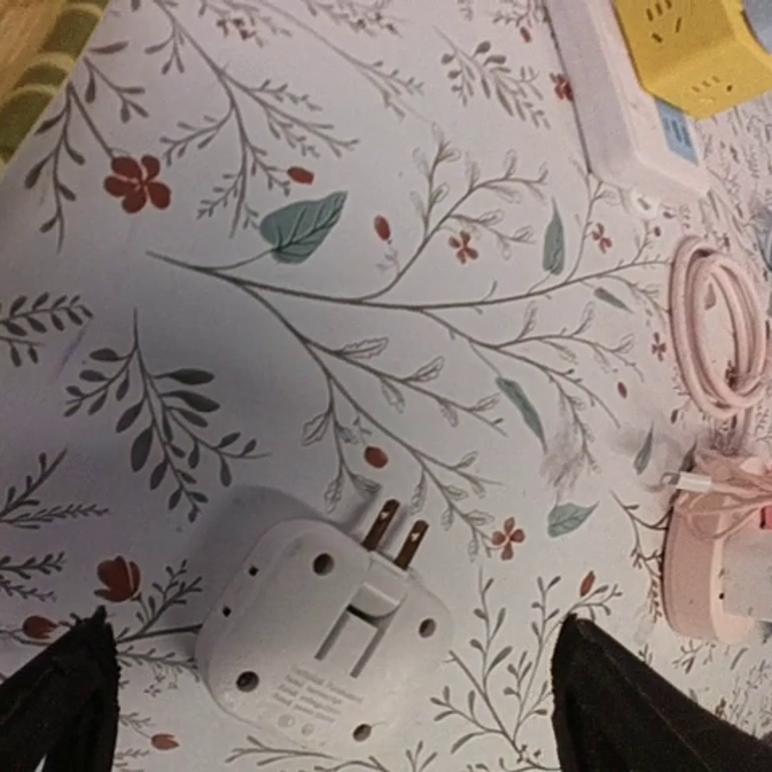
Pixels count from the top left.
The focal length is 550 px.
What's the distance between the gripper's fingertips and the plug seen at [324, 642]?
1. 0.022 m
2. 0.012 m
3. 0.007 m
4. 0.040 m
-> 4
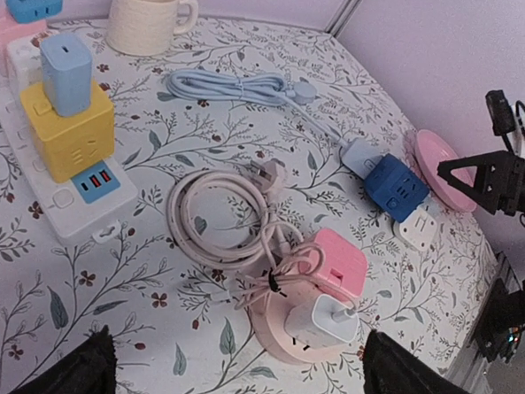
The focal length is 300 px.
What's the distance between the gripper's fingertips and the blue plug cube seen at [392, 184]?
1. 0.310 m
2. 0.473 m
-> 1
